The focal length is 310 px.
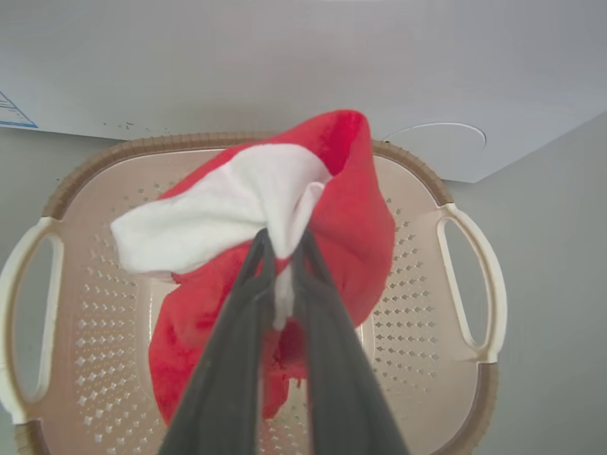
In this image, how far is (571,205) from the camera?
1.560 ft

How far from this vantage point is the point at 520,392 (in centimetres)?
37.9

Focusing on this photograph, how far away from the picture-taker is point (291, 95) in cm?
26.2

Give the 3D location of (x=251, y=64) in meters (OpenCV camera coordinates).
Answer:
(-0.040, -0.125, 0.231)

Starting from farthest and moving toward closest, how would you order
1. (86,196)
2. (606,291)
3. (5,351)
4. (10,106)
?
(606,291)
(10,106)
(86,196)
(5,351)

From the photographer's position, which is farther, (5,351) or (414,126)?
(414,126)

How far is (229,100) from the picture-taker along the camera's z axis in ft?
0.892

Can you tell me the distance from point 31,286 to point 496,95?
19.47 inches

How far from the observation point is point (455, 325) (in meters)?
0.254

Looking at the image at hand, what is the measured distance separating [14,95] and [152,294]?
0.776ft

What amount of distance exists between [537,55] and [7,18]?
0.372m

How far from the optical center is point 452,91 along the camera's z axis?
0.250 m

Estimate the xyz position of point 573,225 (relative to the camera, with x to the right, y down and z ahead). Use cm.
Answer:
(40.1, -0.3, 46.5)

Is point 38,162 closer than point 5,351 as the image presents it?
No

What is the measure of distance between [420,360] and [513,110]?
9.26 inches

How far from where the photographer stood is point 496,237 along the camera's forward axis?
435 millimetres

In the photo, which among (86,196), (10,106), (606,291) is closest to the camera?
(86,196)

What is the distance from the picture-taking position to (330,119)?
0.414 feet

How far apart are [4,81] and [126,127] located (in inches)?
4.25

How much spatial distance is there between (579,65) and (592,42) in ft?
0.070

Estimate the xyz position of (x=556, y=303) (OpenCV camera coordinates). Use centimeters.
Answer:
(33.9, 10.2, 42.2)

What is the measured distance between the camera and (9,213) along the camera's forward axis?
337 mm

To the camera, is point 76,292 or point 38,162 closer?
point 76,292
